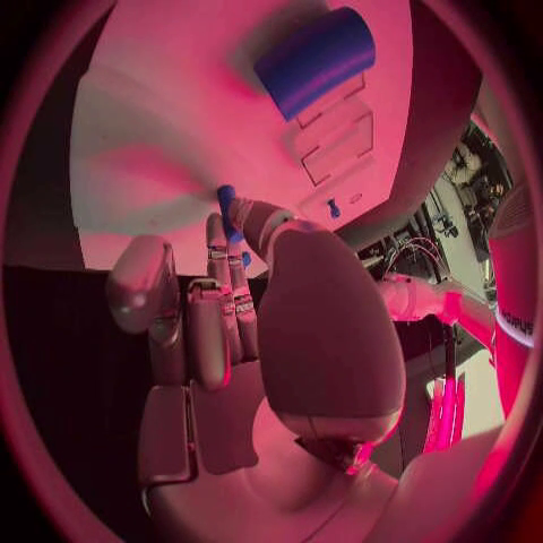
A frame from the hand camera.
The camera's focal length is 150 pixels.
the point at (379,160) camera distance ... 5.8 inches
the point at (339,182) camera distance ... 6.6 inches
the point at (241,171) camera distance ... 4.8 inches
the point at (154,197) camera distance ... 4.2 inches
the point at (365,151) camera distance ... 4.3 inches
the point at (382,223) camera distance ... 15.5 inches
